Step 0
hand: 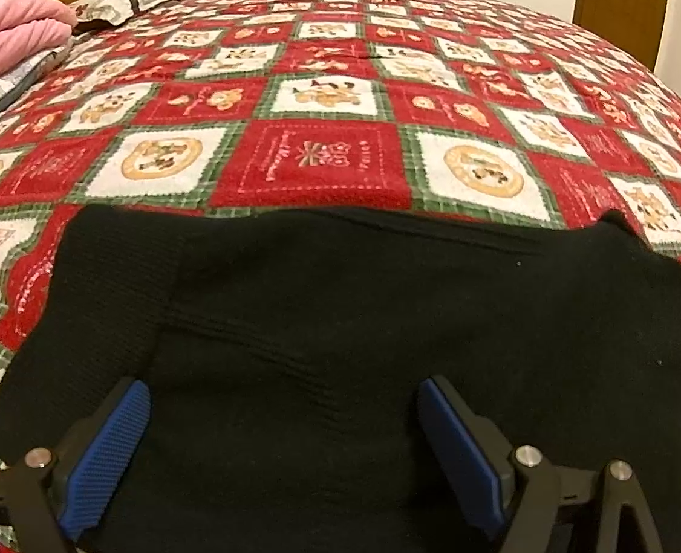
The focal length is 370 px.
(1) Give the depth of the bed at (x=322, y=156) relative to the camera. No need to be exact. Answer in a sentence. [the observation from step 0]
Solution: Relative to the camera, the bed at (x=322, y=156) sits at a depth of 20 cm.
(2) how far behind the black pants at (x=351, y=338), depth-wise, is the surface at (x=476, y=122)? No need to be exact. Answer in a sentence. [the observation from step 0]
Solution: The surface at (x=476, y=122) is farther from the camera than the black pants at (x=351, y=338) by 14 cm.
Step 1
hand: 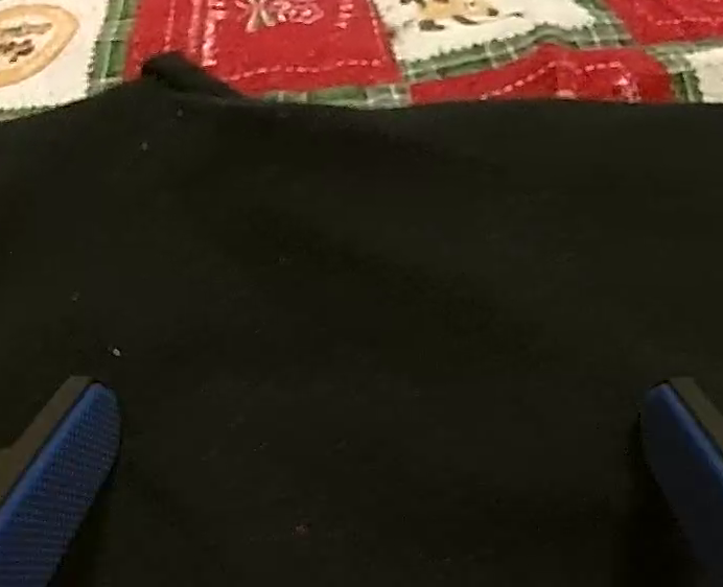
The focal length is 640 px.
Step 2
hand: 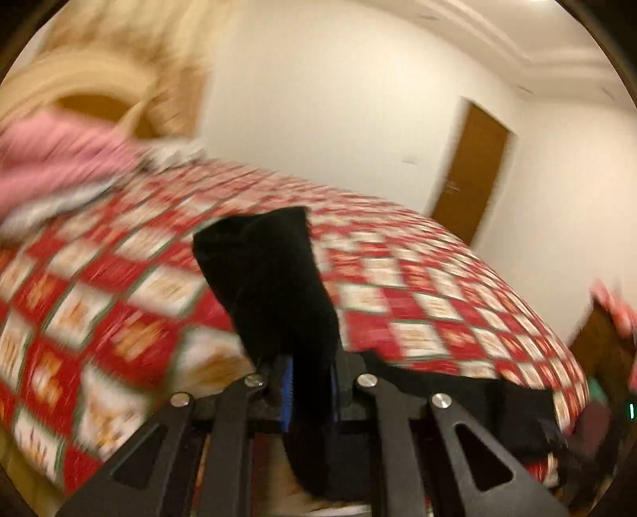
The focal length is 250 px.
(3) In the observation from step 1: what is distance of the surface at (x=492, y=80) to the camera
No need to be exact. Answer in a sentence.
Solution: The surface at (x=492, y=80) appears at a camera distance of 18 cm.
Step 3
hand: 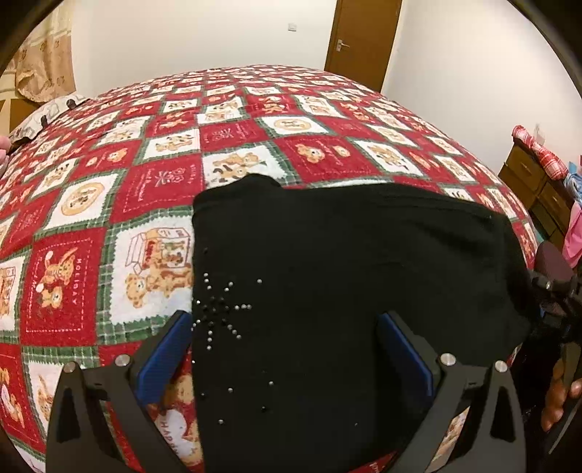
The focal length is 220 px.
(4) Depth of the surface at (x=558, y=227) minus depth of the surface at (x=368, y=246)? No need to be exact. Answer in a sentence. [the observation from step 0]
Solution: The depth gap between the surface at (x=368, y=246) and the farther surface at (x=558, y=227) is 5 cm.
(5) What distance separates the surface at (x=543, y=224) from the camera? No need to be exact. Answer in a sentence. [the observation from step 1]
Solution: The estimated depth of the surface at (x=543, y=224) from the camera is 14 cm.
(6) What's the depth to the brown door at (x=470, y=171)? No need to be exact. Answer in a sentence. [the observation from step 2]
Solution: The brown door at (x=470, y=171) lies at roughly 220 cm from the camera.
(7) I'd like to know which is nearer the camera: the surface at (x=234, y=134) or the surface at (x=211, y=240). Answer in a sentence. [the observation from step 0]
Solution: Comparing the surface at (x=234, y=134) with the surface at (x=211, y=240), the nearer to the camera is the surface at (x=211, y=240).
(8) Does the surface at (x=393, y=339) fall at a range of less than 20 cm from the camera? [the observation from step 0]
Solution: Yes
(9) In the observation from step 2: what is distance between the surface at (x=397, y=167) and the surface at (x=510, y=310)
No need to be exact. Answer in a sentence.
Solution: Between the surface at (x=397, y=167) and the surface at (x=510, y=310), the distance is 207 cm.
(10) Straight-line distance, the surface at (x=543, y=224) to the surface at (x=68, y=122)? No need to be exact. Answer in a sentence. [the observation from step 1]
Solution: The actual distance between the surface at (x=543, y=224) and the surface at (x=68, y=122) is close to 12 cm.
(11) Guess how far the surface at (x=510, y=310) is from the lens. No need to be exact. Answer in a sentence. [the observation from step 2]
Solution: Along the camera's viewing axis, the surface at (x=510, y=310) is 55 cm out.
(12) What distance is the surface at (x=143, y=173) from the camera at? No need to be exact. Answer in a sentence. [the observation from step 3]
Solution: Looking through the camera, the surface at (x=143, y=173) is about 18 cm away.
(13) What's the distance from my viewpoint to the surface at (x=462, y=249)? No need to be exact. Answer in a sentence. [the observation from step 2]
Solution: Looking through the camera, the surface at (x=462, y=249) is about 99 cm away.
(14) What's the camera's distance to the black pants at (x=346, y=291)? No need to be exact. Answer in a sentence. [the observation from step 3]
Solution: The estimated depth of the black pants at (x=346, y=291) from the camera is 10 cm.
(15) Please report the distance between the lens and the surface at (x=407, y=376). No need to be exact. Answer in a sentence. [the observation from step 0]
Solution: The camera is separated from the surface at (x=407, y=376) by 11 cm.
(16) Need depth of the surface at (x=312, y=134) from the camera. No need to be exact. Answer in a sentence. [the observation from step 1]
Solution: The distance between the lens and the surface at (x=312, y=134) is 14 cm.
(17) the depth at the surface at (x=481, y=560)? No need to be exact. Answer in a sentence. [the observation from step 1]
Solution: The estimated depth of the surface at (x=481, y=560) from the camera is 10 cm.
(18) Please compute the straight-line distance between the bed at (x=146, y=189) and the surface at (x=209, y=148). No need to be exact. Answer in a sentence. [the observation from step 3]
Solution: Going straight from the bed at (x=146, y=189) to the surface at (x=209, y=148) covers 9 cm.
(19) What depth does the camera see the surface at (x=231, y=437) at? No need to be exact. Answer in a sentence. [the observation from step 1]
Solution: The camera sees the surface at (x=231, y=437) at a depth of 11 cm.
